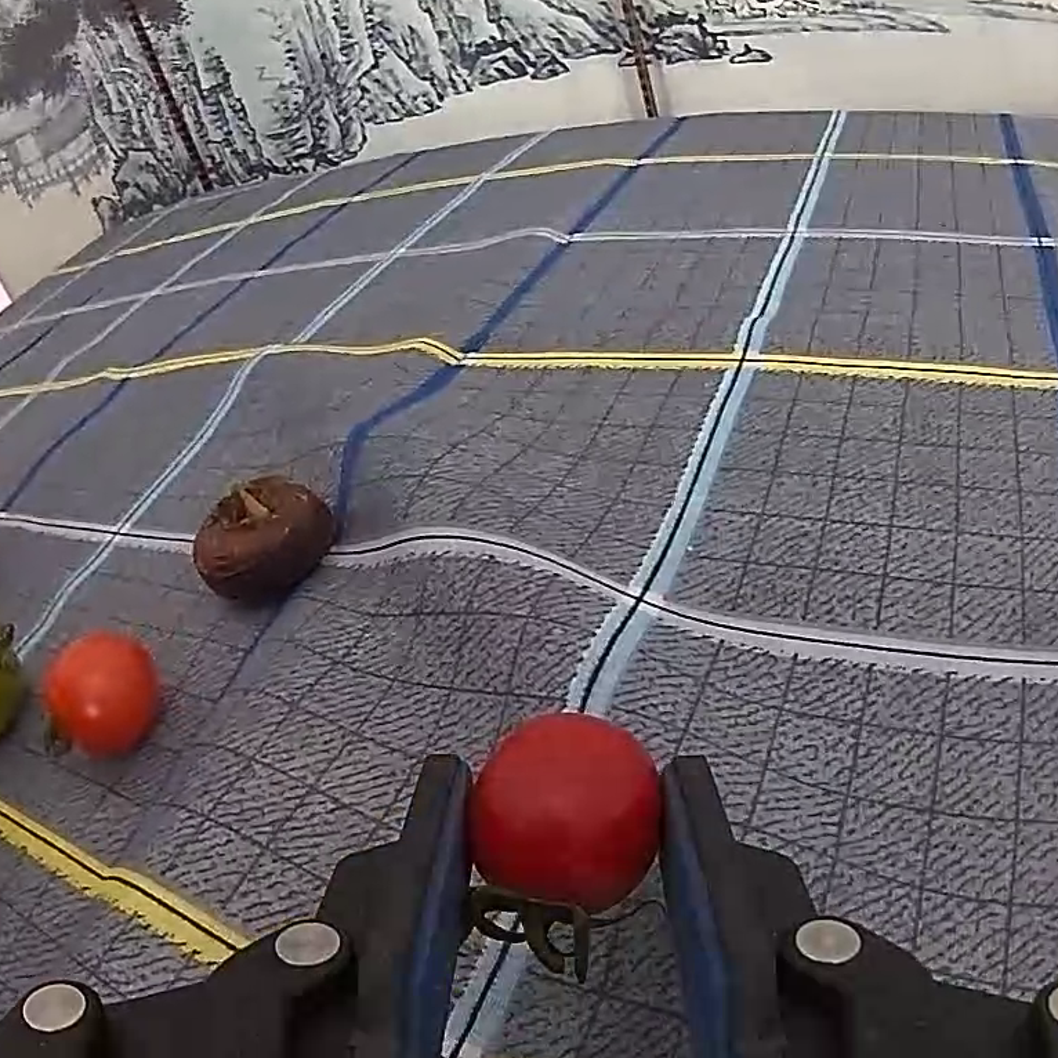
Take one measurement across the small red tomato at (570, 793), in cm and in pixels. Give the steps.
True size ~ 2.6 cm
Opposite edges: (546, 904), (587, 715)
Size in pixels = sqrt((587 - 546)**2 + (904 - 715)**2) = 193 px
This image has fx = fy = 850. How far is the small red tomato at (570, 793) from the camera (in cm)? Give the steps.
Depth = focal length * true size / size in pixels = 850 * 2.6 / 193 = 11.5 cm
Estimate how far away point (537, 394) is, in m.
0.276
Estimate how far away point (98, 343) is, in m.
0.463
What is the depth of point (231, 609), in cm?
23.1
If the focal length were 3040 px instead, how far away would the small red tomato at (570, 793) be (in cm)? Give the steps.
Depth = focal length * true size / size in pixels = 3040 * 2.6 / 193 = 41.0 cm
